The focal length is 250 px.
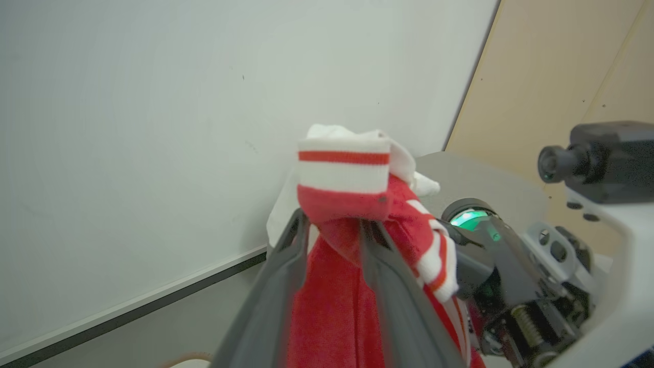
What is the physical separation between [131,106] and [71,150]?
0.408 feet

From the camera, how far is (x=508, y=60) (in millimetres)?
960

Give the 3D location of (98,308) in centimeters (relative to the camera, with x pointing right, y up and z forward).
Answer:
(-53.1, -26.2, 55.3)

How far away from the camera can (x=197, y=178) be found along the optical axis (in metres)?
0.59

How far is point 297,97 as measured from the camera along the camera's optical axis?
68.6cm

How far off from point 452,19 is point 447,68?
0.619 ft

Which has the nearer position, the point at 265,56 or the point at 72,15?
the point at 72,15

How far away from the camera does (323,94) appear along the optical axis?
0.74 meters

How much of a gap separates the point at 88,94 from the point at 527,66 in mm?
1316

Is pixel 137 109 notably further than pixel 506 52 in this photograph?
No

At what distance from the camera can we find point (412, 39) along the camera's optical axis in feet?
3.00

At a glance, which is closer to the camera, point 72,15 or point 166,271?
point 72,15

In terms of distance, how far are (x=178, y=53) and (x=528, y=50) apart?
1182 millimetres

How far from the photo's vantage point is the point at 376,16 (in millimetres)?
753

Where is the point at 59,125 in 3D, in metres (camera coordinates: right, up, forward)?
(-0.440, 0.115, 0.387)

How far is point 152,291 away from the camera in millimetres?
632

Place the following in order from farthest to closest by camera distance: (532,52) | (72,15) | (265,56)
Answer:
1. (532,52)
2. (265,56)
3. (72,15)

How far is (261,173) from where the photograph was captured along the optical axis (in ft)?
2.33

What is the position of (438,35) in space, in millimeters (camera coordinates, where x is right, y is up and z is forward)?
(468, 675, 1025)

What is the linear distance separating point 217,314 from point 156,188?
0.40 meters

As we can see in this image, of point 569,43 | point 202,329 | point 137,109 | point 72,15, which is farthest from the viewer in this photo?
point 569,43

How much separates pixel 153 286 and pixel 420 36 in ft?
3.99

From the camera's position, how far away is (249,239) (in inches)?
31.10
